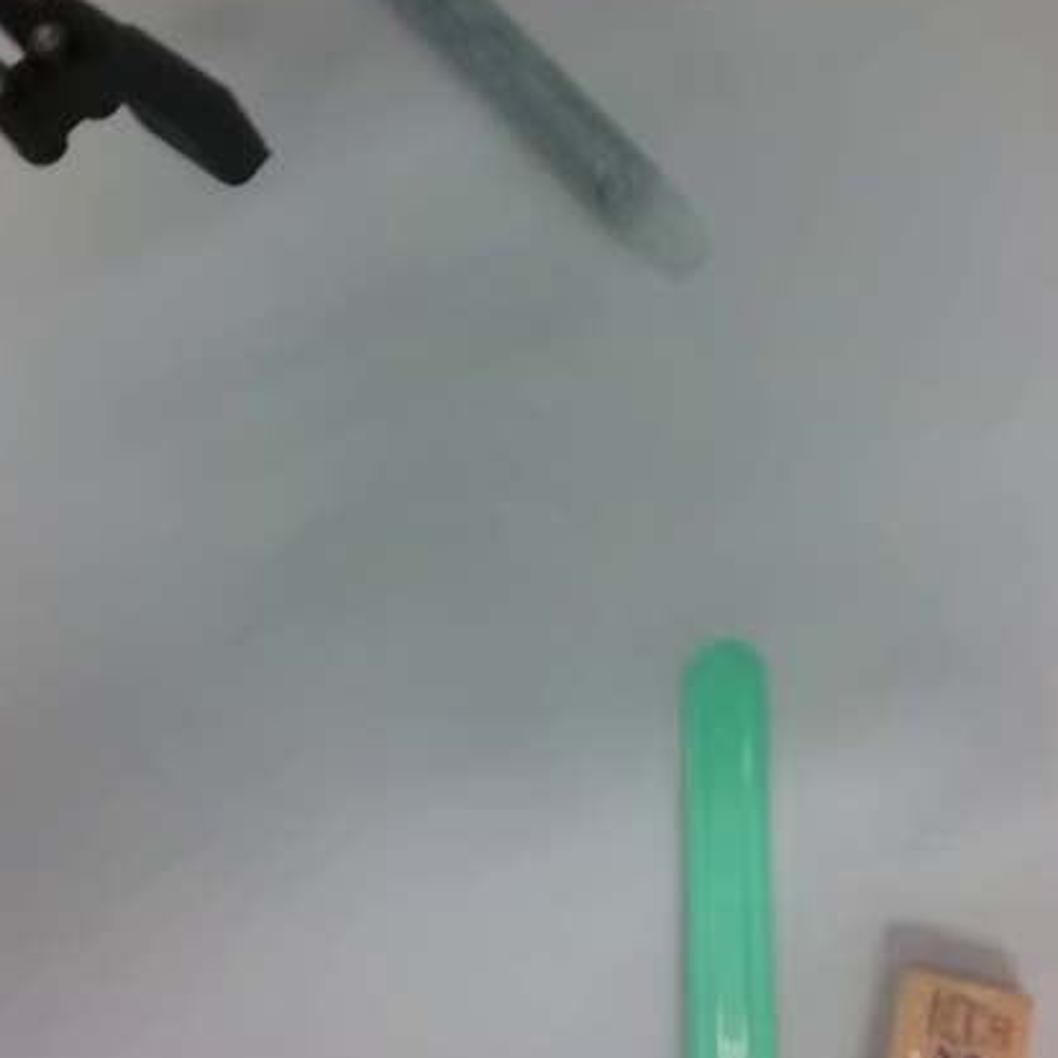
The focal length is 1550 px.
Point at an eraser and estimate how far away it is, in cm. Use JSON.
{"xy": [959, 1028], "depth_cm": 26.1}
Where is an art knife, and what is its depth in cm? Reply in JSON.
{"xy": [500, 67], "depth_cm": 32.7}
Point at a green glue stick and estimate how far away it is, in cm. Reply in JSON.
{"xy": [723, 872], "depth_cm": 27.9}
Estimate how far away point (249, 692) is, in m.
0.303
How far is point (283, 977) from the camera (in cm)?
28.7
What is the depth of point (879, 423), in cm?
30.2
